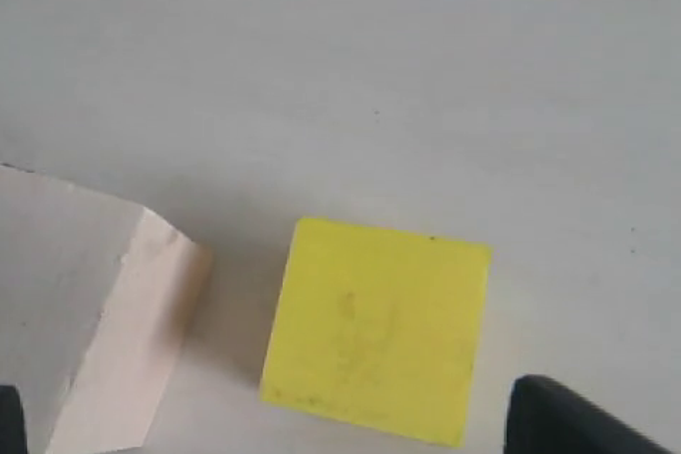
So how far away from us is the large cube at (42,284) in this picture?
214 mm
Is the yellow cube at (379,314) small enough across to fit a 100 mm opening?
yes
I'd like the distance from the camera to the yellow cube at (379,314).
211 mm
